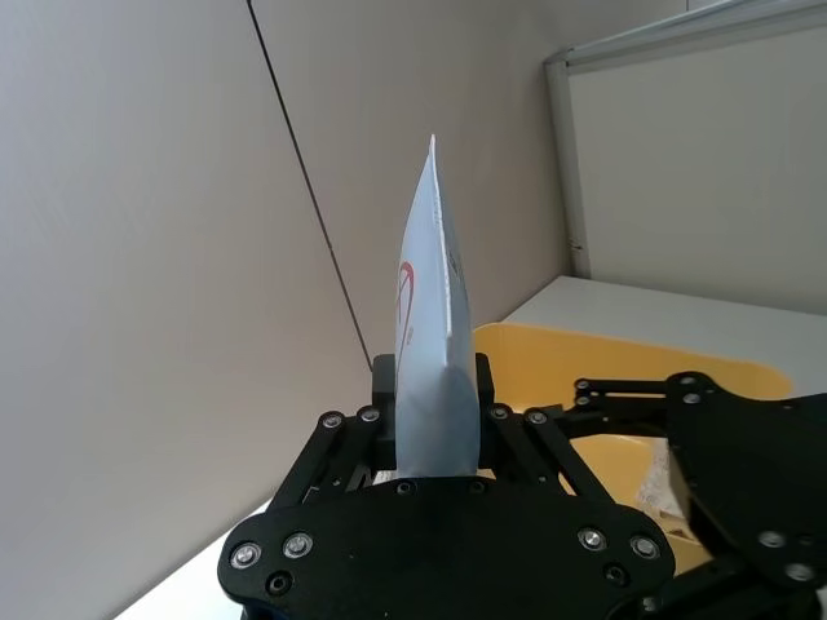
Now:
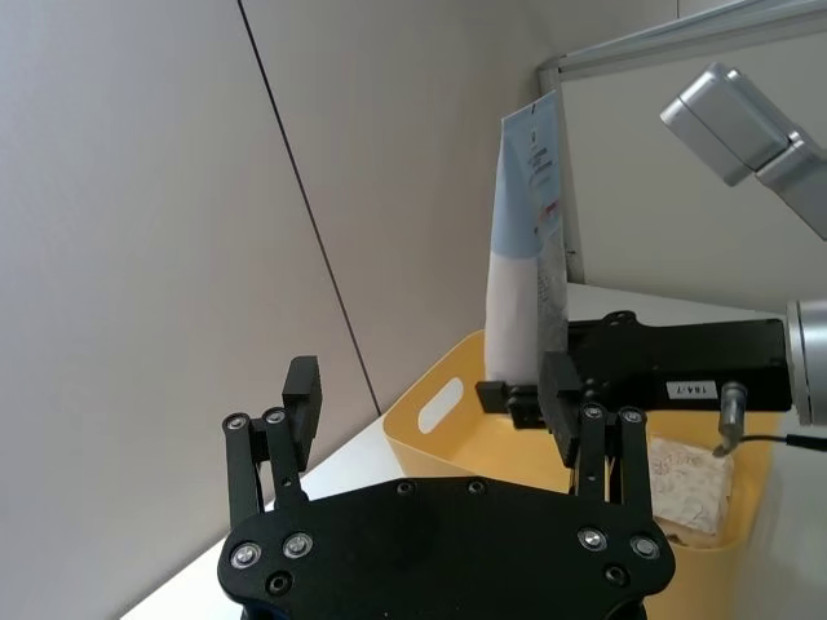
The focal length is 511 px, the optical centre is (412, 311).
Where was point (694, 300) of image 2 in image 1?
[701, 296]
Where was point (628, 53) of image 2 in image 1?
[637, 47]
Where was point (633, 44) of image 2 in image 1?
[643, 37]
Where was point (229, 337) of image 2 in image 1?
[235, 332]
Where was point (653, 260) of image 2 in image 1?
[660, 256]
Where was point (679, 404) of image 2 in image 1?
moved
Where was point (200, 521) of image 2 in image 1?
[207, 514]
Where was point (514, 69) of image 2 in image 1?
[522, 62]
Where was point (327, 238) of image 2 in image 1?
[333, 233]
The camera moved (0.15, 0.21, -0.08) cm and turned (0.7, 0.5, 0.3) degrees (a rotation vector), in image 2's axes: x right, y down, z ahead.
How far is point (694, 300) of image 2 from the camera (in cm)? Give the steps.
Same point in image 1: (701, 296)
Lens distortion: small
Without the rotation = (701, 296) rotated by (-0.7, -0.5, -0.3) degrees = (695, 301)
Disparity in x = 695 - 694 = 1 px, too small to triangulate
Depth by eye ≈ 78.7 cm
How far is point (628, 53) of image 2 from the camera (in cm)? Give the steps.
Same point in image 1: (637, 47)
Lens distortion: small
Without the rotation = (637, 47) rotated by (-0.7, -0.5, -0.3) degrees = (629, 55)
Disparity in y = 55 - 53 = 2 px, too small to triangulate
Depth by eye ≈ 67.3 cm
